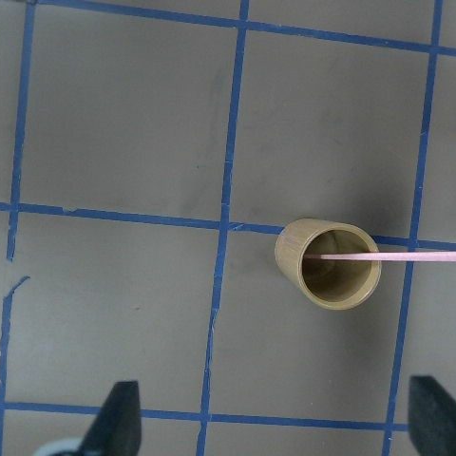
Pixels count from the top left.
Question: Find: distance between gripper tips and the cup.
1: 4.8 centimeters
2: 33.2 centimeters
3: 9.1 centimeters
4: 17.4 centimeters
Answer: 2

